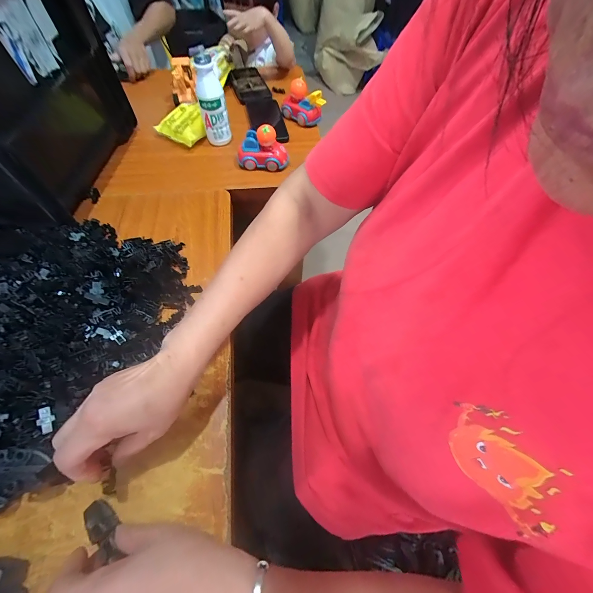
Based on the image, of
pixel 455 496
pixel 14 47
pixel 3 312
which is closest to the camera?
pixel 455 496

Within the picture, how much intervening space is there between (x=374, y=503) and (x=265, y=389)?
0.243 metres

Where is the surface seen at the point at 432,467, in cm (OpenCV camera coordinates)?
(10.2, 12.9, 20.8)

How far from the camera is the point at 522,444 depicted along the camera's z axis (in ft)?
0.494

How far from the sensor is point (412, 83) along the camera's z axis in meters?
0.194

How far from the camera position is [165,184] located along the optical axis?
1.748 feet

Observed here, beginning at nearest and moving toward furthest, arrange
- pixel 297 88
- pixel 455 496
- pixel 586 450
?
pixel 586 450 < pixel 455 496 < pixel 297 88

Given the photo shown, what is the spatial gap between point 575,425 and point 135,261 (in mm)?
475

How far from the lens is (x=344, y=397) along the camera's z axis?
313 millimetres

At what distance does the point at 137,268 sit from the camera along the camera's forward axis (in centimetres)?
40.3

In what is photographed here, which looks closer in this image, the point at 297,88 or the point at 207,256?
the point at 207,256

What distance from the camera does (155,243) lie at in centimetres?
44.5

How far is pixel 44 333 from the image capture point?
32.1cm

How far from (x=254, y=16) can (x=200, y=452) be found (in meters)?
0.898

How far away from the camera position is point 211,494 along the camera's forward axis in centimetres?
29.5

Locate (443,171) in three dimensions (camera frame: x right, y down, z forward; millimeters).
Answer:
(97, -83, 184)

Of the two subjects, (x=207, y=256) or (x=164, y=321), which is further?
(x=207, y=256)

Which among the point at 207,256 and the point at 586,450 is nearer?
the point at 586,450

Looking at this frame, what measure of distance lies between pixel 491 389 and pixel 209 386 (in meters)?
0.297

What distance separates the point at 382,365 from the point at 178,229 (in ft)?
1.309

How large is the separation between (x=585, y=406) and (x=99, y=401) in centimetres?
33.1

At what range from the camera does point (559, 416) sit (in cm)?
13.9

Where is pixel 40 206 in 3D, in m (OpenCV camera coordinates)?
(-0.381, -0.134, 0.412)
